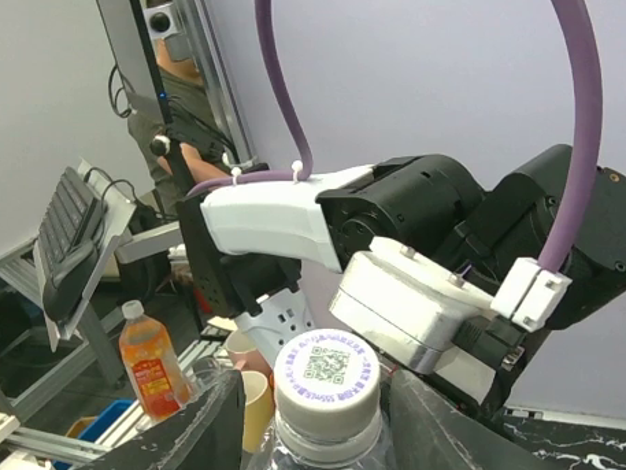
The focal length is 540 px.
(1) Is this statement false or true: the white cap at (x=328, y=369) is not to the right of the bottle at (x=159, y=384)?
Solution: false
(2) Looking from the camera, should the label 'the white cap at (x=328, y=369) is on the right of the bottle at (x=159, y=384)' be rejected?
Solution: no
